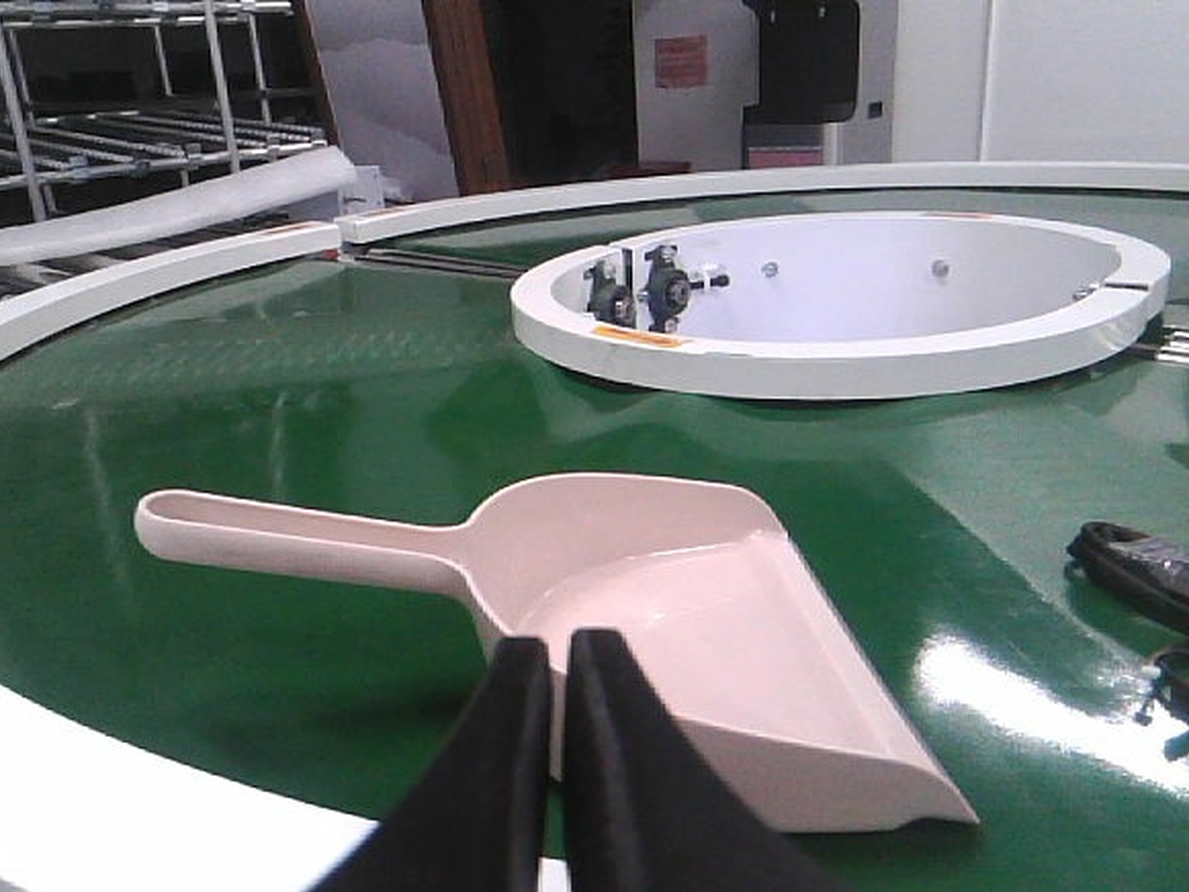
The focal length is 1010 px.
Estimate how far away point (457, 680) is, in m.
0.427
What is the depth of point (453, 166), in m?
2.118
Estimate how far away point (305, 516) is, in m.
0.397
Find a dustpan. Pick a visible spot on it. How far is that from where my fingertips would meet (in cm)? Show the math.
Where the fingertips would meet: at (554, 700), depth: about 12.0 cm
Dustpan: at (645, 616), depth: about 45.3 cm
Ahead = object depth - fingertip depth = 45.3 - 12.0 = 33.3 cm
Right of the fingertips: about 4.1 cm
Down from the fingertips: about 4.6 cm
Straight-line distance = sqrt(ahead^2 + right^2 + down^2) = sqrt(33.3^2 + 4.1^2 + 4.6^2) = 33.9 cm
